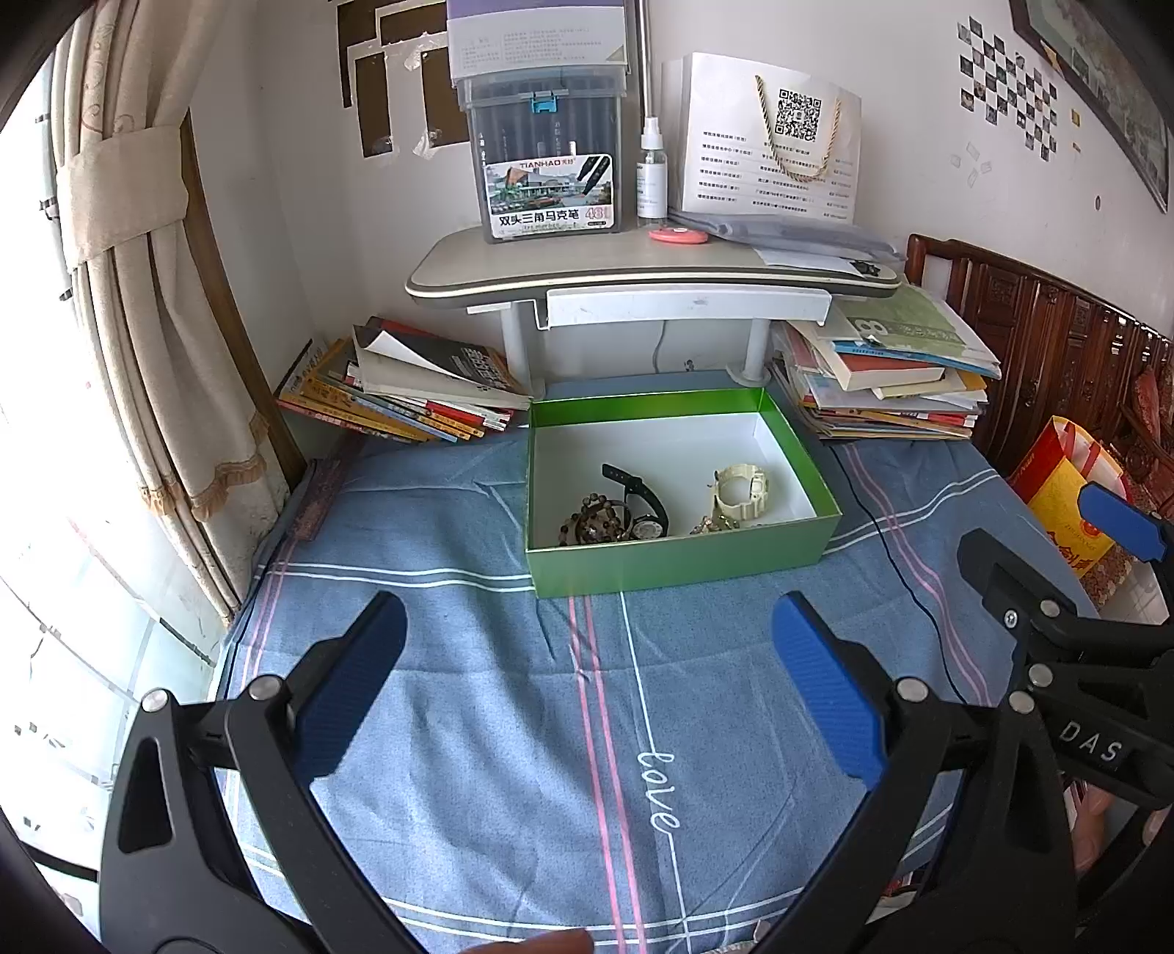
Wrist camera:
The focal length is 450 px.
nearer item, the green box located at 670,439 vs the white watch located at 752,508	the white watch
the green box located at 670,439 measured width	0.300 m
the blue cloth located at 601,763 distance from lens	0.281 m
range the blue cloth located at 601,763 to the green box located at 670,439	0.366 m
